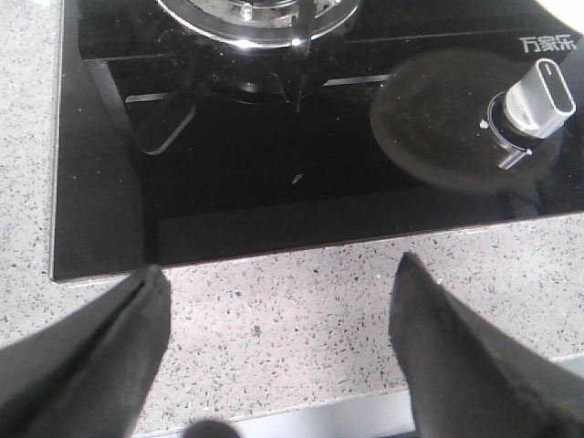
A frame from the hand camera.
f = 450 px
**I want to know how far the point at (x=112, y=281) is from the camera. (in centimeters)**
25.5

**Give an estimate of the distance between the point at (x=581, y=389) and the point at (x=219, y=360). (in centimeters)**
20.3

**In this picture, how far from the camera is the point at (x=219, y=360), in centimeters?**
24.3

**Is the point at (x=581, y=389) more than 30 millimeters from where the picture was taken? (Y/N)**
Y

